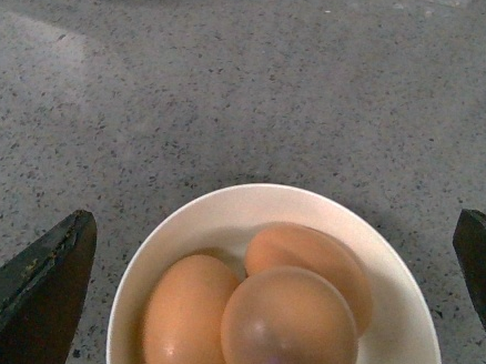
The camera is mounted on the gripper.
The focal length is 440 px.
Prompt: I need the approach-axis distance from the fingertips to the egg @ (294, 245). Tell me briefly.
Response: 5 centimeters from the fingertips.

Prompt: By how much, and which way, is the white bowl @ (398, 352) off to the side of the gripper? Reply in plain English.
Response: 6 centimeters to the right to line up with the white bowl @ (398, 352).

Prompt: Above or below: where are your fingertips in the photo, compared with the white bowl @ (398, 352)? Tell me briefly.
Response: In the photo, the fingertips are above the white bowl @ (398, 352).

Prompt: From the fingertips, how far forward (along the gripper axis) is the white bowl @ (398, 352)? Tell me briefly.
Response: Looks like 3 centimeters.

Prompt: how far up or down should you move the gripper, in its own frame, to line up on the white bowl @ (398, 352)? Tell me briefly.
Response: It's 9 centimeters down in the gripper's frame.

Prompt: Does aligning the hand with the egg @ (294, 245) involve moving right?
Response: Yes

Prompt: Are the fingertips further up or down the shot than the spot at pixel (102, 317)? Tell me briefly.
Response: The fingertips are further up in the shot.

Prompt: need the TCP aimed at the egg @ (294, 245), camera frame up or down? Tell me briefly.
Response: Down from the camera's view.

